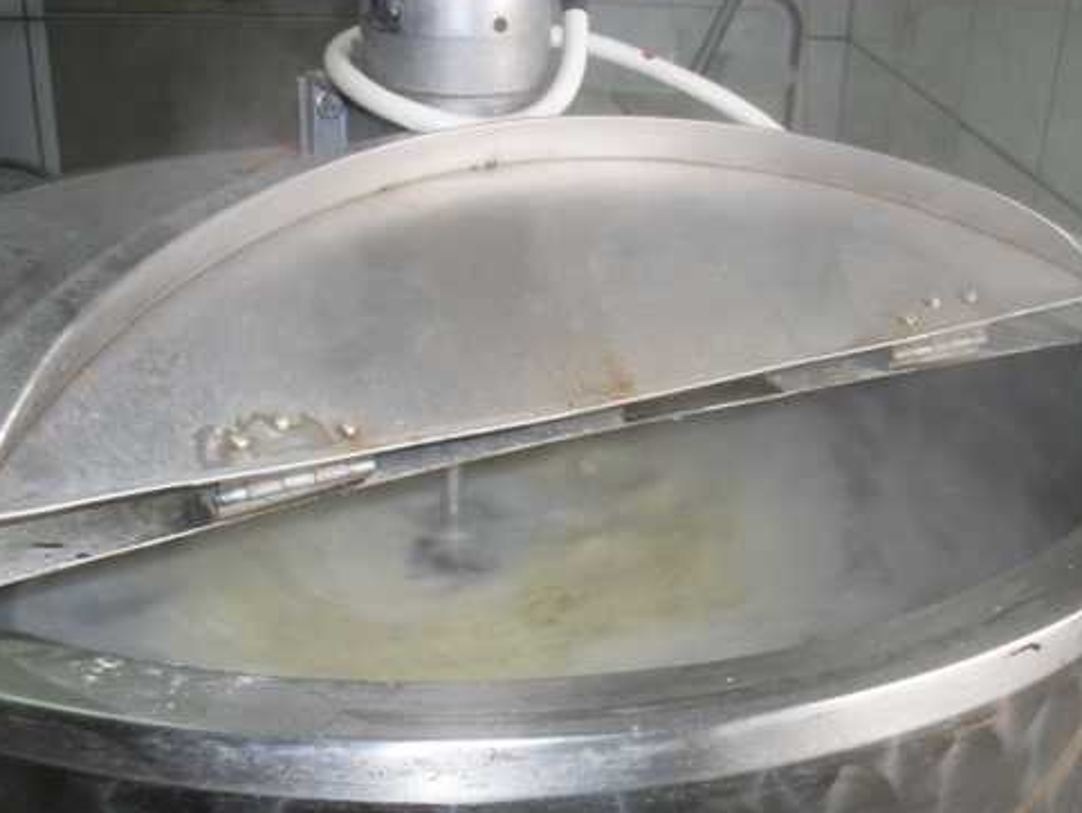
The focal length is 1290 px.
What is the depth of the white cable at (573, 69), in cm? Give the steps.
Edge pixels: (324, 55), (784, 128)
Physical size ≈ 24.7 cm
Size in the image = √((784 - 324)² + (128 - 55)²) = 466 px
Depth = focal length × physical size / size in the image = 1290 × 24.7 / 466 = 68.4 cm
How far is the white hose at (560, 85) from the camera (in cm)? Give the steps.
Edge pixels: (325, 49), (783, 127)
Physical size ≈ 24.6 cm
Size in the image = √((783 - 325)² + (127 - 49)²) = 465 px
Depth = focal length × physical size / size in the image = 1290 × 24.6 / 465 = 68.2 cm
